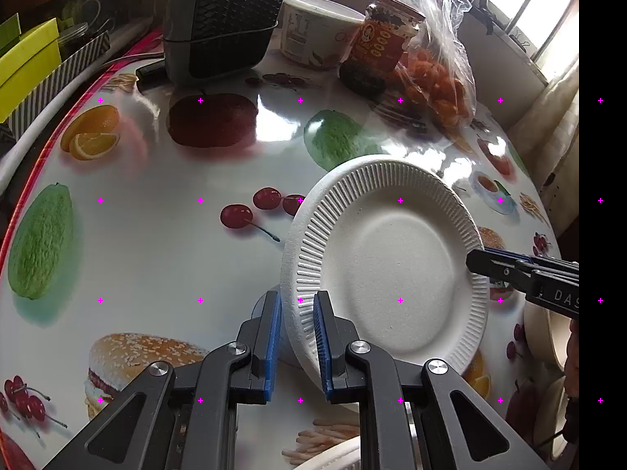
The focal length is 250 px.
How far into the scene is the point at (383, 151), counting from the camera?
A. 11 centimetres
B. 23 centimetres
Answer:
B.
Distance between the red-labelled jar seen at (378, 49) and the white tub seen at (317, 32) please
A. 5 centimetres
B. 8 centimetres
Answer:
B.
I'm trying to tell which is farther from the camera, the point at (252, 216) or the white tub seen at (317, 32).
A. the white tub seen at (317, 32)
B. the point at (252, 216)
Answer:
A.
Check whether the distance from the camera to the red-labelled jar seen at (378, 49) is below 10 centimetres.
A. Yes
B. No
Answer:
B.
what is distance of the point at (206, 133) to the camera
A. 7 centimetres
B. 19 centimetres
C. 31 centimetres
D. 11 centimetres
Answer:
B.
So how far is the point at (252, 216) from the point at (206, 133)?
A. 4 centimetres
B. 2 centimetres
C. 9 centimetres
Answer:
C.
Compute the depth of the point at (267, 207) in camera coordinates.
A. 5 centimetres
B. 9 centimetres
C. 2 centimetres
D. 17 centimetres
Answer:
D.
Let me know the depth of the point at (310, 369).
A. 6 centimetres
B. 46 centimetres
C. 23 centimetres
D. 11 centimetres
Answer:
D.
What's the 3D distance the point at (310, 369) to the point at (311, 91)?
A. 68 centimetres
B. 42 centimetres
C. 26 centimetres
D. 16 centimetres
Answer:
C.
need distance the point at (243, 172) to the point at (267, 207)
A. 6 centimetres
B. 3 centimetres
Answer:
B.
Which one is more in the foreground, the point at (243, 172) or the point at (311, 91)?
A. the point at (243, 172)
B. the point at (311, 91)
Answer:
A.
